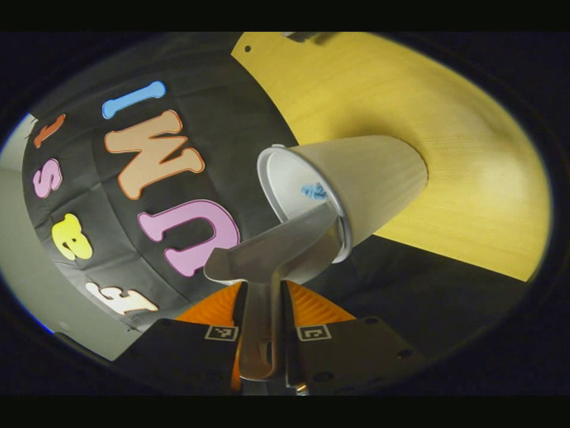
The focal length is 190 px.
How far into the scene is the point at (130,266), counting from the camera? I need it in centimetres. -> Somewhere near 41.5 cm.
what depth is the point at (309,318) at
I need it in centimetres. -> It's roughly 8.4 cm from the lens.
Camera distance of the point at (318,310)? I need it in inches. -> 3.6 in or so.
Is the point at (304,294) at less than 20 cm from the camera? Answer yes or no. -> yes
